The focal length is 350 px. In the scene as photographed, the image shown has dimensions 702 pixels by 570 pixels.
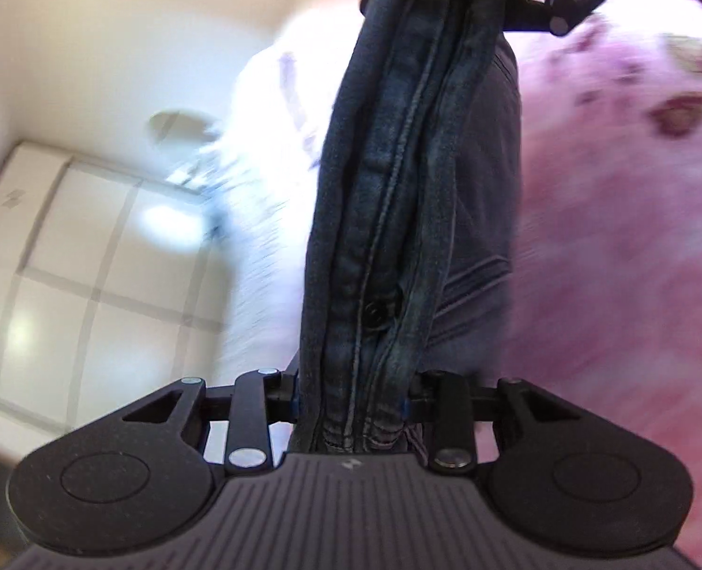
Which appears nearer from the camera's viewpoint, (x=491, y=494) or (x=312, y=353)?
(x=491, y=494)

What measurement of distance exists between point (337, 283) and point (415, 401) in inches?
1.73

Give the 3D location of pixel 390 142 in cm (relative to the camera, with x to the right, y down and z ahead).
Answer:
(1.1, -4.1, 9.5)

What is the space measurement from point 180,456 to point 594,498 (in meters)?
0.080

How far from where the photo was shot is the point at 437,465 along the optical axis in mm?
61

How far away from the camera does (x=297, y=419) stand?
105 mm

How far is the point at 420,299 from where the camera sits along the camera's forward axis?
0.103 m

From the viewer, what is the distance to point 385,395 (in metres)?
0.108

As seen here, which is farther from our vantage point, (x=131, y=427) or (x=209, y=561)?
(x=131, y=427)

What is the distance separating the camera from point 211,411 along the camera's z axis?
0.302ft

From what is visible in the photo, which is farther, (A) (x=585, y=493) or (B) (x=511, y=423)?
(B) (x=511, y=423)

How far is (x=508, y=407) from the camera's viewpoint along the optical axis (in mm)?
82

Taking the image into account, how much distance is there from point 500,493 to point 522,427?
24mm

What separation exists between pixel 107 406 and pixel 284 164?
5.256ft

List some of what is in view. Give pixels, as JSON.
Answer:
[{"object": "pink floral bedspread", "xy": [616, 253]}]

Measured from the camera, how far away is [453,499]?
0.051 m

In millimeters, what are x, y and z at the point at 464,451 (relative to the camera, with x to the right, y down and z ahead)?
(24, 35, 64)

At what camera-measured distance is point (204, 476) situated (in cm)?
5.4
